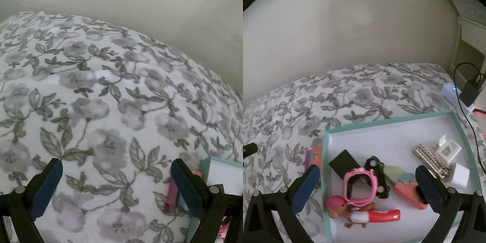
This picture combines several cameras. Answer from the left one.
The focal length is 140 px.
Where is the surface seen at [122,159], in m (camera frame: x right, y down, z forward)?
(0.001, 0.059, 0.216)

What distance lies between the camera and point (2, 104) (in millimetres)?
208

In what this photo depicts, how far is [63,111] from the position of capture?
0.755 ft

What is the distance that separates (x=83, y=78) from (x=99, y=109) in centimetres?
7.3

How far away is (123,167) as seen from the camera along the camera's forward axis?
0.691 feet

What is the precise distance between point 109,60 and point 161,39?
0.245 m

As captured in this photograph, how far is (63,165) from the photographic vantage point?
0.193m

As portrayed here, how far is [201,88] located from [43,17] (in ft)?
1.934

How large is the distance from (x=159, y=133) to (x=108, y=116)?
0.312 feet

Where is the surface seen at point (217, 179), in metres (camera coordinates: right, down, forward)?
(0.197, 0.117, 0.227)

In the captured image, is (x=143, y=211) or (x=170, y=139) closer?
(x=143, y=211)

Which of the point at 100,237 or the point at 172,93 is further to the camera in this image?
the point at 172,93

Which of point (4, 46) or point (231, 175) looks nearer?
point (231, 175)

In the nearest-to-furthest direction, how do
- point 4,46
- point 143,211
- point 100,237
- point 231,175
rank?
point 100,237, point 143,211, point 231,175, point 4,46

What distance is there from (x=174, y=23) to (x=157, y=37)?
0.272 feet

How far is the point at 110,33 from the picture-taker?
365 millimetres

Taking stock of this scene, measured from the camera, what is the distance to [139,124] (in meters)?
0.248

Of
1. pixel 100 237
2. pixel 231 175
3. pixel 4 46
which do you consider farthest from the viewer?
pixel 4 46

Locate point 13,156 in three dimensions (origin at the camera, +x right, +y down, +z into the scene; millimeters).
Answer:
(-174, 57, 177)

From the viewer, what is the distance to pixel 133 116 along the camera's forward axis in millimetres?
254

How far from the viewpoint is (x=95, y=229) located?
0.160 meters

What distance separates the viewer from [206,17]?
29.1 cm

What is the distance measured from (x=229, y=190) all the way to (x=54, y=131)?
37.3 centimetres
